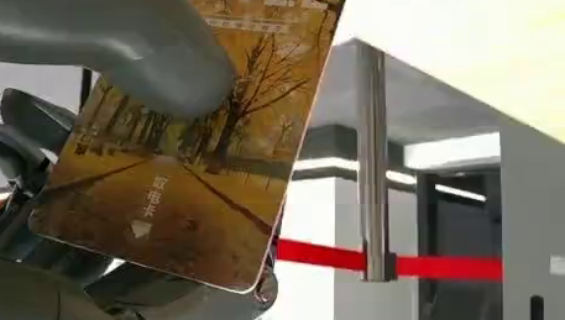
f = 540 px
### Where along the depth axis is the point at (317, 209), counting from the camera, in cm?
Around 320.5 centimetres.

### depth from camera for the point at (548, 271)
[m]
The camera is 0.932 metres from the point at (548, 271).

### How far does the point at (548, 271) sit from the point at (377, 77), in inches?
About 26.4 inches, straight-line.

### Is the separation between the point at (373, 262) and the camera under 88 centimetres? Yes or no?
no

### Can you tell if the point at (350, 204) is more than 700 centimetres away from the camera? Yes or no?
no

